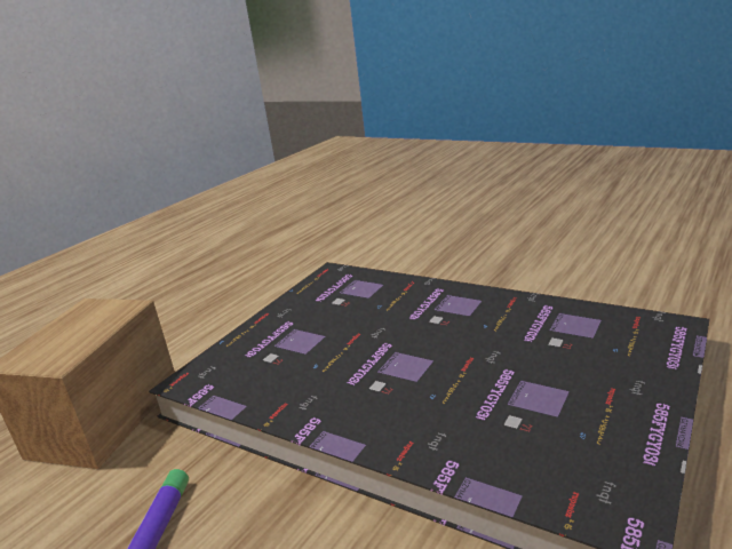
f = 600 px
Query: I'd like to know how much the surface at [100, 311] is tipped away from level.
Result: 0 deg.
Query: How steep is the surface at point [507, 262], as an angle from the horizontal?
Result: 0 deg.
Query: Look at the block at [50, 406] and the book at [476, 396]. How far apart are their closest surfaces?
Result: 0.6 centimetres.
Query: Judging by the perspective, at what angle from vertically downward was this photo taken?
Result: 65 deg.
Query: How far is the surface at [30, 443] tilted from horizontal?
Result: 90 deg.
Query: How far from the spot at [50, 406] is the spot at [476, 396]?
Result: 17.3 centimetres.
